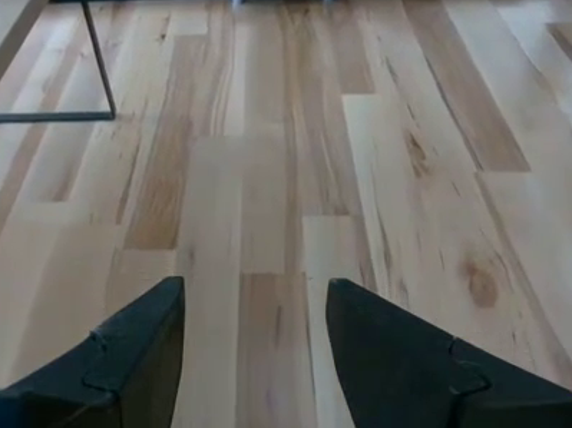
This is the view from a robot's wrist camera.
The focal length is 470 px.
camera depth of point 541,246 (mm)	329
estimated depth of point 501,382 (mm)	66
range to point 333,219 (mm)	337
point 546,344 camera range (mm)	285
